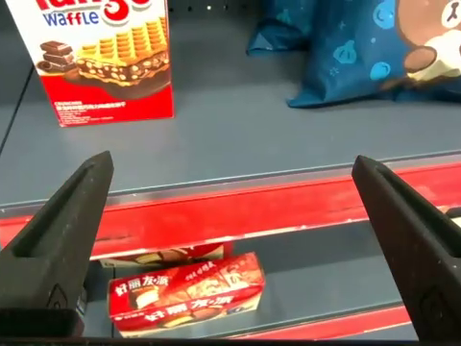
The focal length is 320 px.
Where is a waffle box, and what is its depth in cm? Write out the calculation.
Position in the image: (104, 58)
Opposite edges: (33, 63), (169, 56)
Span in pixels = √((169 − 33)² + (63 − 56)²) = 136 px
True span ≈ 9.8 cm
Distance from the camera = focal length × true span / span in pixels = 320 × 9.8 / 136 = 23.1 cm
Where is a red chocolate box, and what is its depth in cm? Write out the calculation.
Position in the image: (184, 288)
Opposite edges: (109, 311), (264, 279)
Span in pixels = √((264 − 109)² + (311 − 279)²) = 158 px
True span ≈ 23.7 cm
Distance from the camera = focal length × true span / span in pixels = 320 × 23.7 / 158 = 48.0 cm
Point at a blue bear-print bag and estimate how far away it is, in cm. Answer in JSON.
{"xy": [397, 48], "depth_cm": 24.6}
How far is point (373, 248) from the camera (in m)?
0.643
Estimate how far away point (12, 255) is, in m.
0.074
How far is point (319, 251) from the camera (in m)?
0.637
